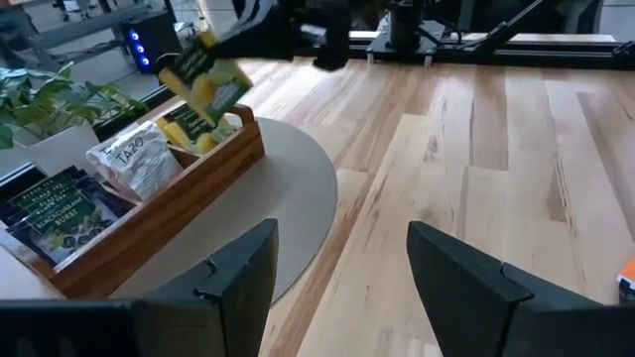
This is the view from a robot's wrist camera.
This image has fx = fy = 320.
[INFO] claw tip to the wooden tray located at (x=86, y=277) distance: 24 centimetres
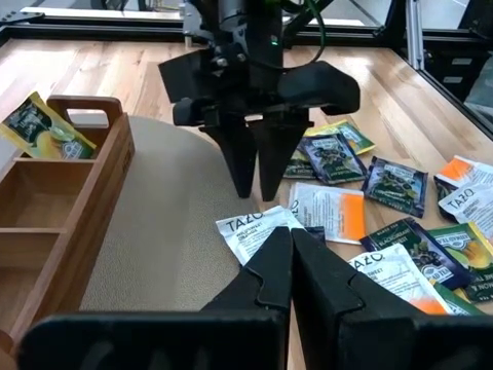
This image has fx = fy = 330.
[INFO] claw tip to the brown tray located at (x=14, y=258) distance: 23 centimetres
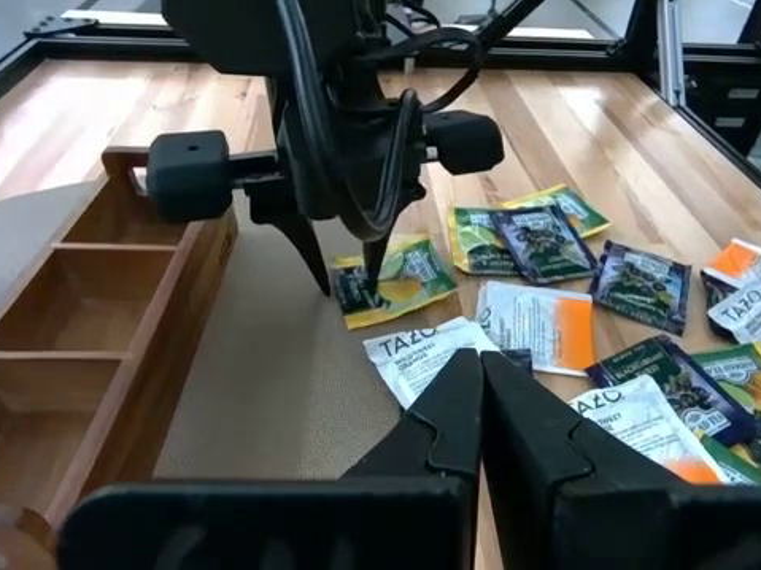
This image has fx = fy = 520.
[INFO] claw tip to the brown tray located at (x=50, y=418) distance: 24 centimetres
